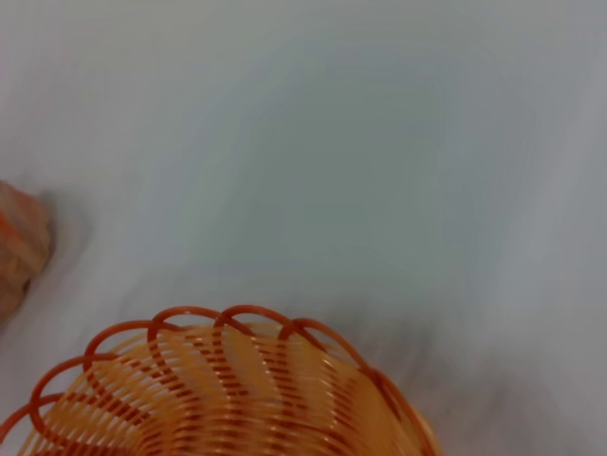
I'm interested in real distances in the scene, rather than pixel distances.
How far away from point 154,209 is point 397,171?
0.468ft

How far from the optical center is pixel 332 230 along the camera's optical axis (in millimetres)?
279

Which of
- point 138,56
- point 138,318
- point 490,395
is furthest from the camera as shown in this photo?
point 138,56

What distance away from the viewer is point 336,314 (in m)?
0.262

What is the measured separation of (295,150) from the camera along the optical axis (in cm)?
30.6

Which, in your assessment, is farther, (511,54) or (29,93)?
(29,93)

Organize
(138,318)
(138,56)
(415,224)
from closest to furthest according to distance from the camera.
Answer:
(415,224) < (138,318) < (138,56)

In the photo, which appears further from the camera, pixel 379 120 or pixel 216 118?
pixel 216 118

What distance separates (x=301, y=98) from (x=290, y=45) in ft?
0.129

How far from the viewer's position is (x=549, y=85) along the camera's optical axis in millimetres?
263

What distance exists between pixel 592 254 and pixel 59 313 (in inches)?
10.80

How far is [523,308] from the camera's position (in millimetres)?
232

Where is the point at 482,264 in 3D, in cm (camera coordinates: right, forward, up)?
(7.3, 24.5, -1.5)

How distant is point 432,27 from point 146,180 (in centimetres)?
18.1

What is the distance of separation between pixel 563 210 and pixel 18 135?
352mm

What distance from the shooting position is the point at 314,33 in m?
0.331

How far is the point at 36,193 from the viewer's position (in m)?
0.373

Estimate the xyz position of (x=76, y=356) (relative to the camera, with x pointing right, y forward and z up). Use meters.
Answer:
(-0.125, 0.310, -0.068)

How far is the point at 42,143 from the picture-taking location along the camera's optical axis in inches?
15.31

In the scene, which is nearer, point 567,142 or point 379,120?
point 567,142

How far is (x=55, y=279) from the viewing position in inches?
13.32

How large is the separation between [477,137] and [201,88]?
17.1 centimetres

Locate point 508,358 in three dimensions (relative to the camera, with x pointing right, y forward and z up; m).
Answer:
(0.078, 0.227, -0.051)
